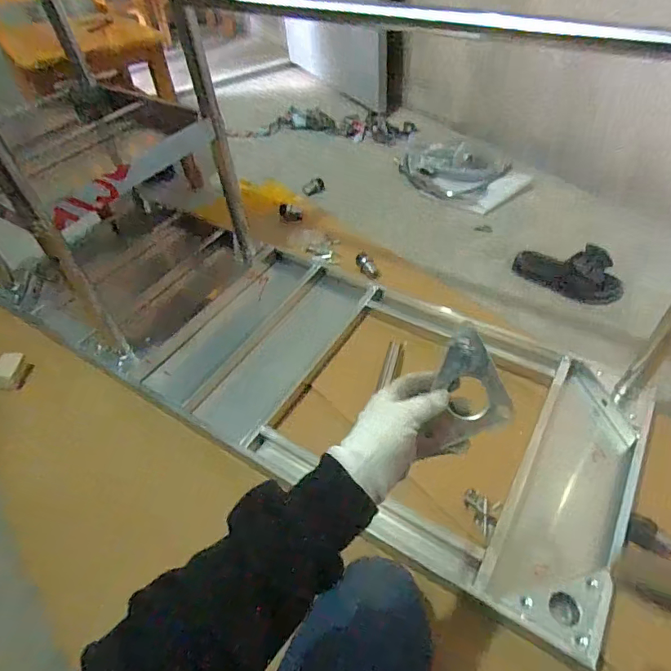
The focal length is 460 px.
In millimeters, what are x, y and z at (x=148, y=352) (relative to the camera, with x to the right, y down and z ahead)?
(-381, 34, 959)

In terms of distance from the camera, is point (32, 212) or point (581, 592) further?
point (32, 212)

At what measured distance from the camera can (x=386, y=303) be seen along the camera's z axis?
3.386 ft

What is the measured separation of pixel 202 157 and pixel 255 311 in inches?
22.21

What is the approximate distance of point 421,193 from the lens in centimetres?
134.6

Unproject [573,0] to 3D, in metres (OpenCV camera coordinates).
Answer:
(0.632, -0.889, 1.188)

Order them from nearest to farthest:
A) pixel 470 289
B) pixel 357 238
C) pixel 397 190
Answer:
pixel 470 289, pixel 357 238, pixel 397 190

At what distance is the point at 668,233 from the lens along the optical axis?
1121 mm

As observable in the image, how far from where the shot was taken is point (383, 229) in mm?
1211

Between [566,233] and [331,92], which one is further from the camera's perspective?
[331,92]

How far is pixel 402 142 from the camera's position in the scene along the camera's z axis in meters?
1.538

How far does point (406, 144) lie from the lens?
60.02 inches

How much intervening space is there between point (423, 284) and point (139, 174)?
795 millimetres

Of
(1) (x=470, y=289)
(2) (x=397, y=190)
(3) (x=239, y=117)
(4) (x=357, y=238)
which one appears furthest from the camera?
(3) (x=239, y=117)

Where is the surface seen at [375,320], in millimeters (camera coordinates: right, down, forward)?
(87, -34, 996)

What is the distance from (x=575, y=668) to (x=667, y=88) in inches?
48.17

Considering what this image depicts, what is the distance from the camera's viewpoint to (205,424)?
0.872 meters

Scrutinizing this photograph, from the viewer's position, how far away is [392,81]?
167.4cm

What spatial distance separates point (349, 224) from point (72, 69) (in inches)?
28.53

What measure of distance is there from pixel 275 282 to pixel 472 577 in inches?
29.10

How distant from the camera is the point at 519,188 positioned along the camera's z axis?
1.337 meters

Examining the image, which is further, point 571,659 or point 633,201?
point 633,201

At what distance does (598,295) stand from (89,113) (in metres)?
1.261
